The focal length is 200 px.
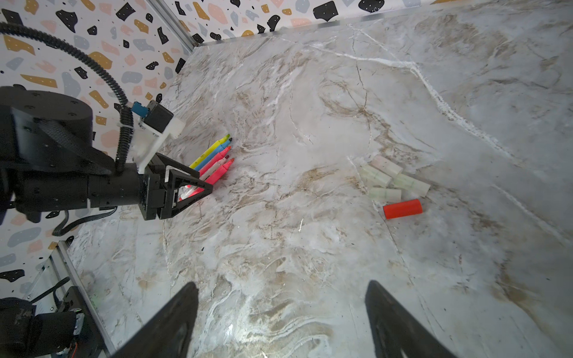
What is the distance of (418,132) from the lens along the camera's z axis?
27.1 centimetres

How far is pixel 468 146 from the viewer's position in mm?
240

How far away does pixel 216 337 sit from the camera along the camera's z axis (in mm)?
280

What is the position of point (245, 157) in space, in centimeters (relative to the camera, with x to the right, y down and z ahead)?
(-7.1, -3.5, 39.1)

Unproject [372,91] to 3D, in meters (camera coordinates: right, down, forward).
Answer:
(0.147, -0.130, 0.326)

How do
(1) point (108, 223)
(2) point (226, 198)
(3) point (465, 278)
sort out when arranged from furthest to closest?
(1) point (108, 223), (2) point (226, 198), (3) point (465, 278)

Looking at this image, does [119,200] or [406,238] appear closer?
[406,238]

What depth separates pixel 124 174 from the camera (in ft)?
0.880

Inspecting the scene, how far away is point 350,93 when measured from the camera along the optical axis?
34.3cm

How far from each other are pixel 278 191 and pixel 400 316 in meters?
0.264

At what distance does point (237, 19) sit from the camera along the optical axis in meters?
0.583

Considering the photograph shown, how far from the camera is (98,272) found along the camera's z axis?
0.453m

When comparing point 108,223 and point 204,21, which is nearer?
point 108,223

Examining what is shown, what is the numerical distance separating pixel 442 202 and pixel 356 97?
19.5 centimetres

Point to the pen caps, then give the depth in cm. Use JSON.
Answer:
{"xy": [402, 209], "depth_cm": 23.4}

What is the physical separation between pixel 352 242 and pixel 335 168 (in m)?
0.101

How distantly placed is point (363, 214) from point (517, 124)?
0.193m

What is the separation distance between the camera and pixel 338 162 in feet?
0.997
